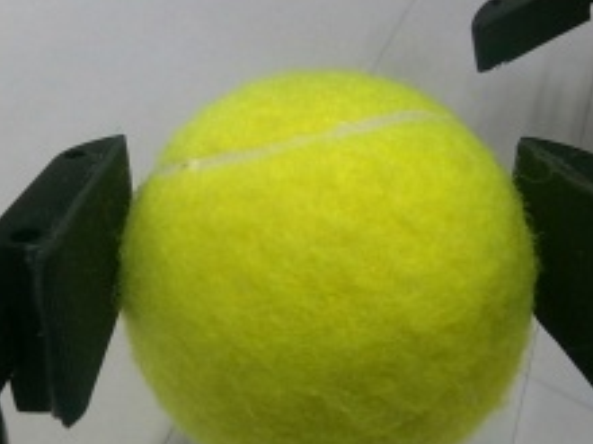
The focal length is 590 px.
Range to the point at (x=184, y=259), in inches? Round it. Close to 3 in.
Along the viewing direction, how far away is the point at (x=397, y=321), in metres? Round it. I'd say 0.08 m.
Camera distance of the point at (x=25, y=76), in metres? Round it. Depth: 0.21 m.
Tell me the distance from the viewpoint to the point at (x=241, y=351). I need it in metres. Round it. I'd say 0.08 m.
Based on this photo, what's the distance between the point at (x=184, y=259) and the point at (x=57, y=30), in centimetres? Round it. The distance is about 18 cm.
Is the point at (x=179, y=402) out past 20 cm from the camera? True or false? false
